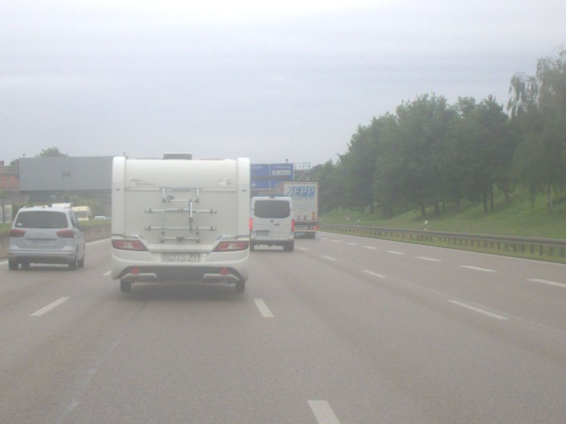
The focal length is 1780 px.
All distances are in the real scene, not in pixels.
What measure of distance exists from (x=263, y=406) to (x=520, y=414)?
6.62ft

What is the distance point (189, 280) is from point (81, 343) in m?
12.4

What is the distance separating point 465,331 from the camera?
2356 cm

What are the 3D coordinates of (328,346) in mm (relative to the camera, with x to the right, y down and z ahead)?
(531, 1542, 20524)

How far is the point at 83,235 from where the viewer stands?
45.8 m

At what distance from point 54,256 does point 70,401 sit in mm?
31316

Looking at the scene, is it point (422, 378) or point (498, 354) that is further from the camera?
point (498, 354)

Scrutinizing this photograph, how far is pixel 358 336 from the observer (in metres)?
22.3

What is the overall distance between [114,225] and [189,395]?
15764mm

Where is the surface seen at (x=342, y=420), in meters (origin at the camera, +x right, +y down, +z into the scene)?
(0.45, 1.55, 13.31)

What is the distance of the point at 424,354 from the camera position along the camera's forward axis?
19474 millimetres

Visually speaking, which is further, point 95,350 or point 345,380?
point 95,350

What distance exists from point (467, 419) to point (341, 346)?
6.93 m

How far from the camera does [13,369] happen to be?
1760 cm

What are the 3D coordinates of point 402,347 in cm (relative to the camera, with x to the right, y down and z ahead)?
(139, 156, 2065)

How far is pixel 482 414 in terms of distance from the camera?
45.0 feet

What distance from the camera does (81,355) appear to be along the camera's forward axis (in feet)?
61.7

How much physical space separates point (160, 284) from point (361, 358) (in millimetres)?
14482

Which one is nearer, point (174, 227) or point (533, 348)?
point (533, 348)

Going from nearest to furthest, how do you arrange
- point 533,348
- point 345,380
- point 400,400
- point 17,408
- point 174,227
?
point 17,408
point 400,400
point 345,380
point 533,348
point 174,227

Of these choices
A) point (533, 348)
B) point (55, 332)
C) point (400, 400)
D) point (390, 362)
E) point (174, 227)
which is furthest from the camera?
point (174, 227)

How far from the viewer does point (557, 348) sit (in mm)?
20542

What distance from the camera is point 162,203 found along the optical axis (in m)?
30.0
